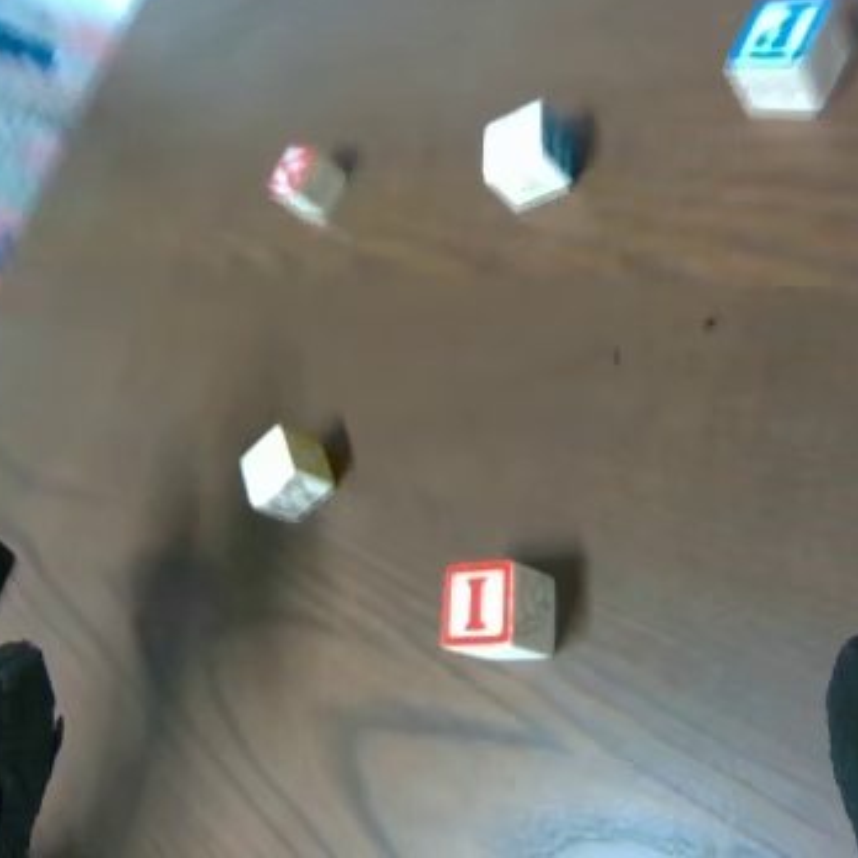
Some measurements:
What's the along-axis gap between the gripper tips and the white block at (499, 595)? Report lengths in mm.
Around 156 mm to go.
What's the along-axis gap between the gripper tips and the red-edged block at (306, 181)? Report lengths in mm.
Around 409 mm to go.
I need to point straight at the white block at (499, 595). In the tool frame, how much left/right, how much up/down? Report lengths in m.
Shift 0.024 m right and 0.104 m down.
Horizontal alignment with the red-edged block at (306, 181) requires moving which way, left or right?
Hmm, left.
